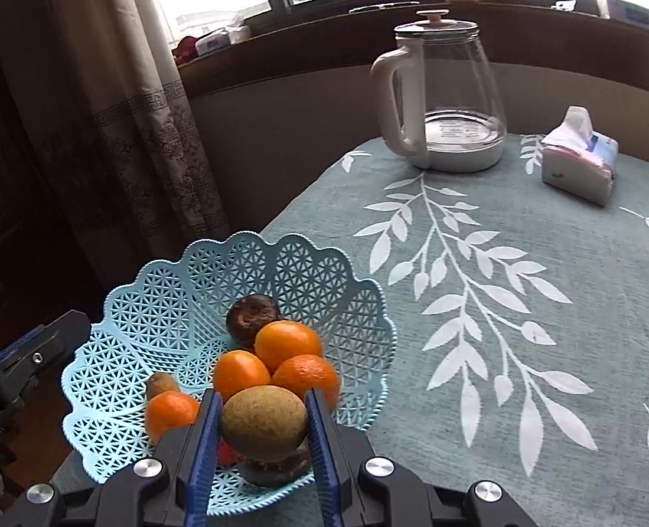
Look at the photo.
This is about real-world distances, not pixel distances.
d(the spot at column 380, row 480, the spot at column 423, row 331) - 197 mm
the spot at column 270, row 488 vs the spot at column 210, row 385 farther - the spot at column 210, row 385
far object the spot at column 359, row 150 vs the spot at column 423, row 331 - the spot at column 359, row 150
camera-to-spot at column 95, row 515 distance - 50 mm
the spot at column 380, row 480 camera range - 70 mm
